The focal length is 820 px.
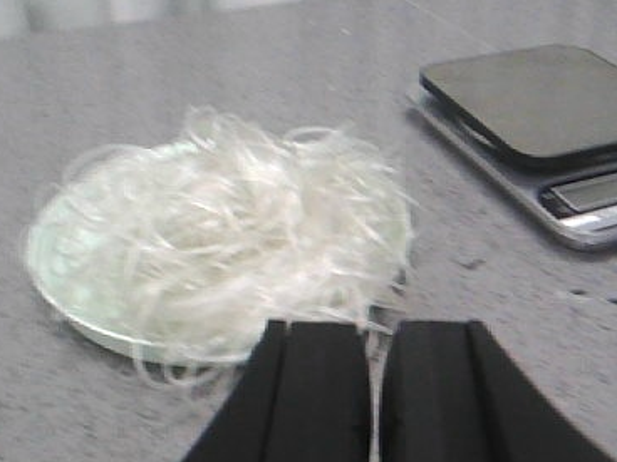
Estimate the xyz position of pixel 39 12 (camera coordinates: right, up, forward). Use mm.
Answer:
(-233, 191, 733)

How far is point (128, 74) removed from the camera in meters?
0.636

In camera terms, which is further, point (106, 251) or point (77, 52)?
point (77, 52)

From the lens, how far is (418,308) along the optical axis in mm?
387

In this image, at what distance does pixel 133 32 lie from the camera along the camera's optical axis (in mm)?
713

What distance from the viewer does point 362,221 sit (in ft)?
1.186

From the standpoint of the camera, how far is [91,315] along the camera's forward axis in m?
0.366

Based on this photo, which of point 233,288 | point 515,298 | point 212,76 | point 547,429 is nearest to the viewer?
point 547,429

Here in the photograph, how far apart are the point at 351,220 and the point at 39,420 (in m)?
0.147

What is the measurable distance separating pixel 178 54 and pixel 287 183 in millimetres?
349

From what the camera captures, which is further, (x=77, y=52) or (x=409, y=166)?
(x=77, y=52)

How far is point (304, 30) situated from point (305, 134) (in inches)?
8.15

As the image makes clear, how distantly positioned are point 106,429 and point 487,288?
7.23 inches

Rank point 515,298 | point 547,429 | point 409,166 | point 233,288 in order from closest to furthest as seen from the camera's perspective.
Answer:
1. point 547,429
2. point 233,288
3. point 515,298
4. point 409,166

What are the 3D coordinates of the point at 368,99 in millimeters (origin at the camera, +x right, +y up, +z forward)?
(43, 96, 592)

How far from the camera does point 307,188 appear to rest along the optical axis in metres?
0.357

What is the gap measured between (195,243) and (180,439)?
0.077 metres

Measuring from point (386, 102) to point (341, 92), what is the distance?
0.121ft

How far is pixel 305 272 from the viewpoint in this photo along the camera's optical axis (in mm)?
331

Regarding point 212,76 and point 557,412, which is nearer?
point 557,412

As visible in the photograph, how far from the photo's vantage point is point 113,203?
377mm

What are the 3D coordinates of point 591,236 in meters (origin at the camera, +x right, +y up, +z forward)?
(0.142, -0.003, 0.405)

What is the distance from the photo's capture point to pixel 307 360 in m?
0.104
